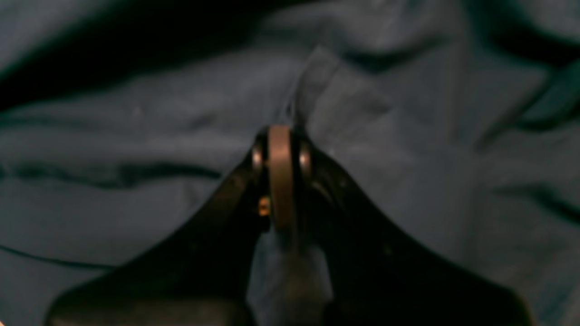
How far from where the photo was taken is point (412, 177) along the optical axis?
0.128m

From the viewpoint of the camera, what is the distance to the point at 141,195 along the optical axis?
125mm

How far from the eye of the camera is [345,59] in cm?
13.1

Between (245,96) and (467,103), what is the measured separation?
118 mm

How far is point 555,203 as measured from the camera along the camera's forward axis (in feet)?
0.432

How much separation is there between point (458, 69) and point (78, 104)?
20.4cm

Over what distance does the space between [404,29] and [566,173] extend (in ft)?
0.384

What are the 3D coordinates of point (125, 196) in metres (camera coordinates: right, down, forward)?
(-0.084, 0.017, 0.125)

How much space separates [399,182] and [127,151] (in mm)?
140

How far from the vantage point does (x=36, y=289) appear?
0.124 m

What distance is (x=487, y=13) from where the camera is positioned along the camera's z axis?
0.131 m

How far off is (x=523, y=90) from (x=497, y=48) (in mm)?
26

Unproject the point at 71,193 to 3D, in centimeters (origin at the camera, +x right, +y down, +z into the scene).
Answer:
(-11.5, 1.6, 12.9)

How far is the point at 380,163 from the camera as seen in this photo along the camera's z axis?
126 millimetres

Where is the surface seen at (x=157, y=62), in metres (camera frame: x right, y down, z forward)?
(-0.071, -0.054, 0.131)

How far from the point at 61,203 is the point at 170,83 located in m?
0.084

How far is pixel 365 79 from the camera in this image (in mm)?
130

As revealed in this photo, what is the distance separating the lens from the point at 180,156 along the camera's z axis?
0.406ft
